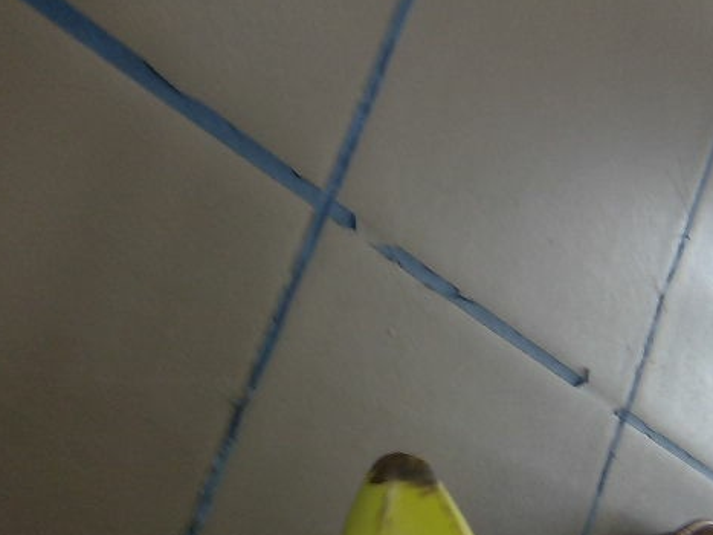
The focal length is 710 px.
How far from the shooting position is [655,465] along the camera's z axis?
2.251ft

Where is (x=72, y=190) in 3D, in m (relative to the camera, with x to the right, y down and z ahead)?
(-0.114, -0.031, 0.287)

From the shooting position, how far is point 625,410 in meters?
0.628

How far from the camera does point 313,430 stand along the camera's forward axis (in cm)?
38.8

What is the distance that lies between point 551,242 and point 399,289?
157mm

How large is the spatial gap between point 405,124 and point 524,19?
0.126 meters

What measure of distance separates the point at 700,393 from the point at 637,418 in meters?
0.133

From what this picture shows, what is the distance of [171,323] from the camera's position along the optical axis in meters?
0.323

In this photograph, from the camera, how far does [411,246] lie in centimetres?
42.1

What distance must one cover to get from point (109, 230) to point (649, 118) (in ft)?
1.509

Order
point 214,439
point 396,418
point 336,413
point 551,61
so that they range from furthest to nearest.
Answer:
point 551,61 > point 396,418 > point 336,413 > point 214,439

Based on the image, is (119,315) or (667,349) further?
(667,349)

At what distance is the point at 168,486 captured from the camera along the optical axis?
1.087 ft

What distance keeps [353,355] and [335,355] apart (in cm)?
1.3

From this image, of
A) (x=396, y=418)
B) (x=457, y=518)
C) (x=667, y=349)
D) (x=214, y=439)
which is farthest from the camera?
(x=667, y=349)

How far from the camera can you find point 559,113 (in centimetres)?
50.3

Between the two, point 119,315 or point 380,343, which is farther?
point 380,343

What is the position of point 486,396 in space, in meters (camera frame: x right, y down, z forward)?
(0.090, 0.090, 0.489)

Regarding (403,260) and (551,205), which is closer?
(403,260)

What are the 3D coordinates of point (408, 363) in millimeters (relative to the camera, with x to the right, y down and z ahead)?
(32, 59, 432)

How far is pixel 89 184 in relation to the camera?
29.1 cm

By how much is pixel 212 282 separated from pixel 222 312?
16mm

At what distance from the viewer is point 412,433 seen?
44.2 centimetres
